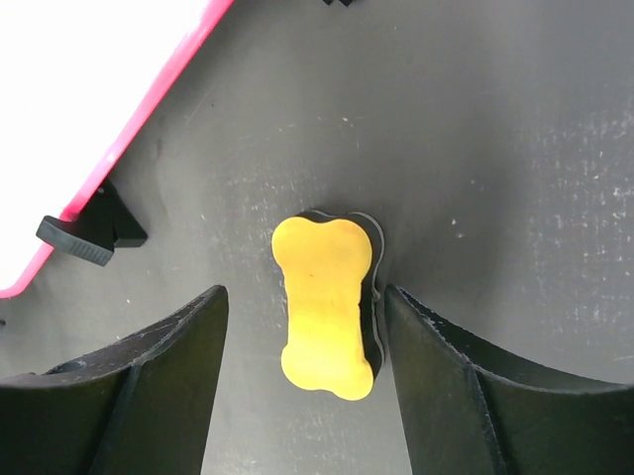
Operator: In this image, is the yellow eraser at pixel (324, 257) less than 3 cm from the tips of the fingers? True or false?
Robot: true
